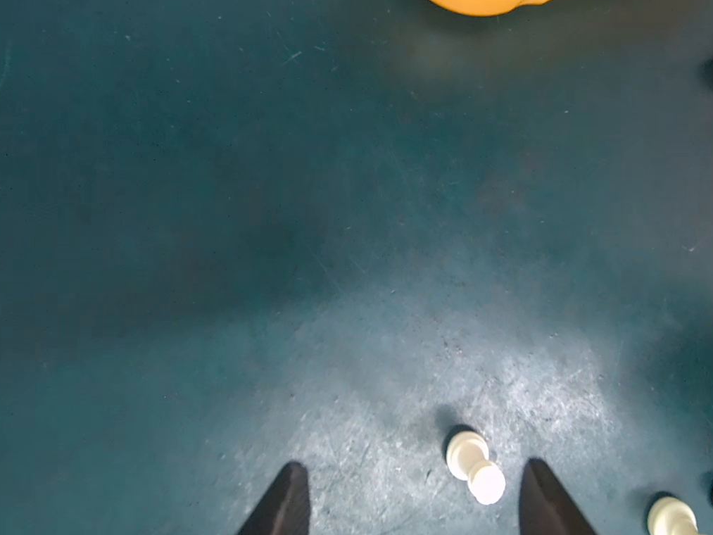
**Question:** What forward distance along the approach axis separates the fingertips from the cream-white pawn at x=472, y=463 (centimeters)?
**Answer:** About 6.1 cm.

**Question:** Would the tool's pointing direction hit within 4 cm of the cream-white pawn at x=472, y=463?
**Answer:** No.

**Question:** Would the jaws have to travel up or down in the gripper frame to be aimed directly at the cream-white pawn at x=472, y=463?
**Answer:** Down.

